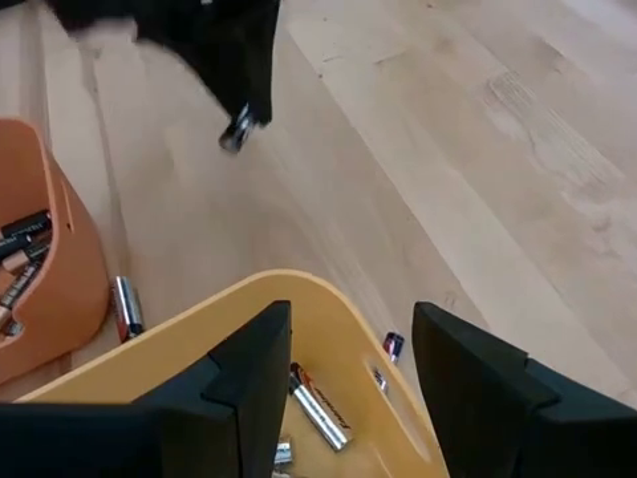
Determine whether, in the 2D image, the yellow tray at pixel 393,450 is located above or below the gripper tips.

below

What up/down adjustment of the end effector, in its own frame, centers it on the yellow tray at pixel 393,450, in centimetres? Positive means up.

-10.5

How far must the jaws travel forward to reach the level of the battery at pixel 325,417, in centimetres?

8.0

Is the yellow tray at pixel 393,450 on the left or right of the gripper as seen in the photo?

right

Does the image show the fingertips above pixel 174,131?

no

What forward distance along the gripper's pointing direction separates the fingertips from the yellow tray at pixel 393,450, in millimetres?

55

